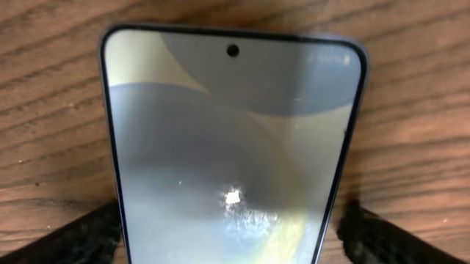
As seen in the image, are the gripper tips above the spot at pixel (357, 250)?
yes

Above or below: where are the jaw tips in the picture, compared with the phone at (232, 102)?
below

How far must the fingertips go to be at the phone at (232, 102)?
5.0 centimetres

